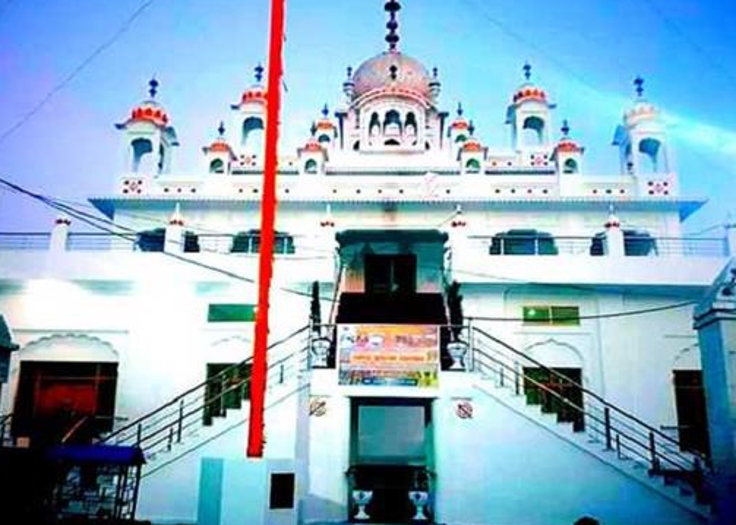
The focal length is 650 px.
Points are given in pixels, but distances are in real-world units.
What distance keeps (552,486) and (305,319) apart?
7.75 meters

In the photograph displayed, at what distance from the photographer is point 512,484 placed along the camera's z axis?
44.0 feet

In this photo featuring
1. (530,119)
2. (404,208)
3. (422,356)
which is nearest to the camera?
(422,356)

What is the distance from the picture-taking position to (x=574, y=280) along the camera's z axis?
60.6 ft

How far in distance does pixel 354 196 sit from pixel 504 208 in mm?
5008

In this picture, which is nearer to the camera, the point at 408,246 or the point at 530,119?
the point at 408,246

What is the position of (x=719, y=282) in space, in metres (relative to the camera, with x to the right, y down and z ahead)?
(6.07, 0.36, 11.34)

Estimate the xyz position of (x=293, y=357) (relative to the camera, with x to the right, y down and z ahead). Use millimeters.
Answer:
(-1862, 2372, 16128)

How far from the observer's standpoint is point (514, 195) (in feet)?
71.6

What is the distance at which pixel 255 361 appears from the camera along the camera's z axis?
381 inches

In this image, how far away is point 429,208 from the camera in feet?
70.4

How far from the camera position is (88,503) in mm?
12027

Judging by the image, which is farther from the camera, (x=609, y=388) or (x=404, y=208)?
(x=404, y=208)

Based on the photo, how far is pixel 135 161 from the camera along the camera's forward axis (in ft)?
79.7

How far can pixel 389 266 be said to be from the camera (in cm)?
2088

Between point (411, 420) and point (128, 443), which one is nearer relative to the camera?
point (128, 443)

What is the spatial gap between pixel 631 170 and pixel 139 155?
58.9ft

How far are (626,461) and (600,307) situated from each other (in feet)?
20.3

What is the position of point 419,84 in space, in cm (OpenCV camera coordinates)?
(232, -808, 2965)

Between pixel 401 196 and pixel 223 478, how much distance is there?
533 inches

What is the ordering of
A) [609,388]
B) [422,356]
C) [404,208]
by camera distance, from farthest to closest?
[404,208] > [609,388] > [422,356]

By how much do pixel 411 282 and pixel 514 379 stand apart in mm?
5261

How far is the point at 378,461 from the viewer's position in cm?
2325
